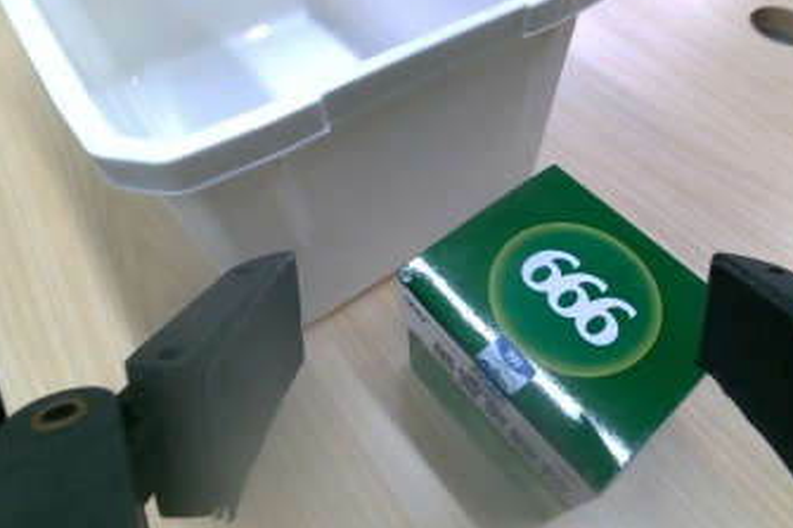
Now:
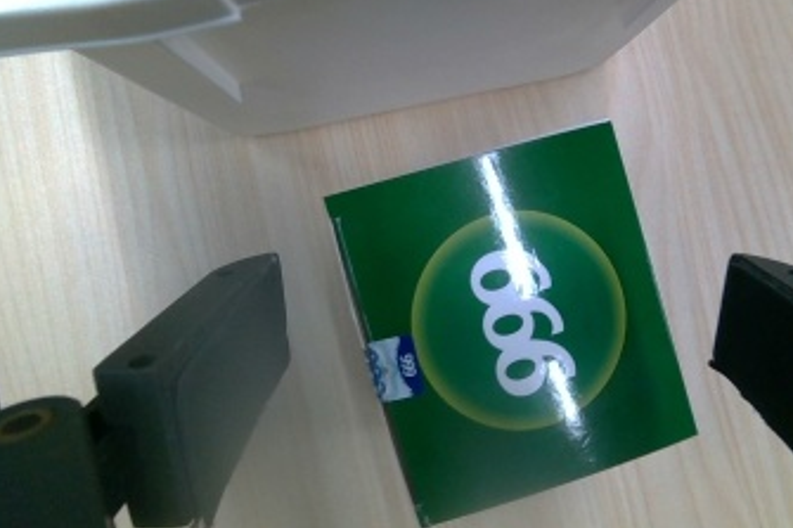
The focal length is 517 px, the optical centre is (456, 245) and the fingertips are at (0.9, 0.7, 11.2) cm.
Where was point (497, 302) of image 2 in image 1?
[551, 287]
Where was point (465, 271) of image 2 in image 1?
[517, 276]
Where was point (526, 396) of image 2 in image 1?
[610, 343]
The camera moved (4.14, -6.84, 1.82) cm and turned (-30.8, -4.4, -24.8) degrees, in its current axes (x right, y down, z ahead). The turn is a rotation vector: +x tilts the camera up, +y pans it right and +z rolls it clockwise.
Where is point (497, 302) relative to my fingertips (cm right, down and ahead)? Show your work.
In image 1: (551, 287)
Lens distortion: small
Corrected for the turn = (551, 287) rotated by (30.8, 4.4, 24.8) degrees = (637, 51)
Parallax in y = 51 - 302 = -251 px
Pixels from centre = 51 - 245 = -194 px
Depth = (focal length · move down - pixels from centre · move ahead) / parallax = (517 · (-6.84) - (-194) · 1.82) / (-251) = (-3536.28 - (-353.08)) / (-251) = -3183.2 / (-251) = 12.7 cm
Right of the camera = (x - centre x) · depth / focal length = (497 - 456) · 12.7 / 517 = 1.0 cm
Down from the camera = (y - centre y) · depth / focal length = (302 - 245) · 12.7 / 517 = 1.4 cm
Offset = (right, down, depth) - fingertips = (1.0, 1.4, 12.7) - (0.9, 0.7, 11.2) = (0.1, 0.7, 1.5) cm
Between the fingers? maybe
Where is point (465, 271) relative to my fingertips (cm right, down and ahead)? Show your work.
In image 1: (517, 276)
Lens distortion: small
Corrected for the turn = (517, 276) rotated by (30.8, 4.4, 24.8) degrees = (610, 23)
Parallax in y = 23 - 271 = -248 px
Pixels from centre = 23 - 245 = -222 px
Depth = (focal length · move down - pixels from centre · move ahead) / parallax = (517 · (-6.84) - (-222) · 1.82) / (-248) = (-3536.28 - (-404.04)) / (-248) = -3132.24 / (-248) = 12.6 cm
Right of the camera = (x - centre x) · depth / focal length = (465 - 456) · 12.6 / 517 = 0.2 cm
Down from the camera = (y - centre y) · depth / focal length = (271 - 245) · 12.6 / 517 = 0.6 cm
Offset = (right, down, depth) - fingertips = (0.2, 0.6, 12.6) - (0.9, 0.7, 11.2) = (-0.7, -0.1, 1.4) cm
Between the fingers? maybe
